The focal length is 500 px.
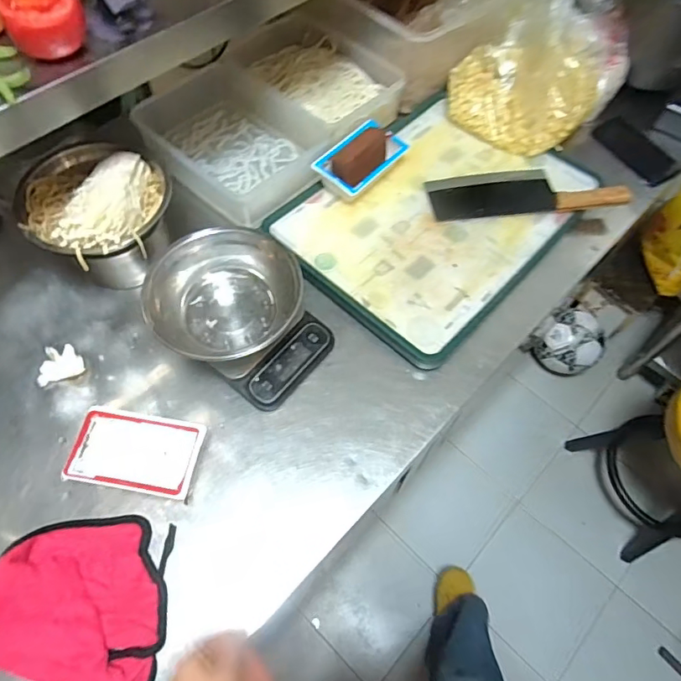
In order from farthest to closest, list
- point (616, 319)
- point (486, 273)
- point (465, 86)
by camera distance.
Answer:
point (616, 319)
point (465, 86)
point (486, 273)

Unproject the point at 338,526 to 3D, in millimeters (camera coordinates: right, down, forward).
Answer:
(-2, 218, 587)

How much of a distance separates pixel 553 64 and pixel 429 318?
1.484ft

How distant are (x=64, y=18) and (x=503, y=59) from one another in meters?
0.67

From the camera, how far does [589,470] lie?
136.8cm

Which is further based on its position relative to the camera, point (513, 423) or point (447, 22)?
point (513, 423)

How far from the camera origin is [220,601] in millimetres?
544

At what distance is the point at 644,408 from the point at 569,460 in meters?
0.32

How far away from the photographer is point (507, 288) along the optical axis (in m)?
0.73

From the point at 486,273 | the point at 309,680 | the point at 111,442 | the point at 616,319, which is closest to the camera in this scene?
the point at 111,442

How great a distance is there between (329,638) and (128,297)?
36.46 inches

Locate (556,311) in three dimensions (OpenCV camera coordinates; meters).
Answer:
(0.615, -0.082, 1.422)

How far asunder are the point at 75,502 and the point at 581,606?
4.208ft

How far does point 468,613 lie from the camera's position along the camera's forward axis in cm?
103.4

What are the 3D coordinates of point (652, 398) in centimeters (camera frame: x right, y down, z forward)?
(91.8, 17.2, 147.0)

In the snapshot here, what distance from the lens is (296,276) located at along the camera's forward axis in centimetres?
62.5

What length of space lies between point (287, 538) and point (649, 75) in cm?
98.1

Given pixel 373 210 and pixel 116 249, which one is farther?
pixel 373 210

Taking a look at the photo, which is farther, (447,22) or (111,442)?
(447,22)

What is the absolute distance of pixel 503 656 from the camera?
3.911 ft

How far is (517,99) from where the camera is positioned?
843 millimetres

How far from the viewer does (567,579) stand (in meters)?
1.32

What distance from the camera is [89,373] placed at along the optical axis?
66.0 centimetres
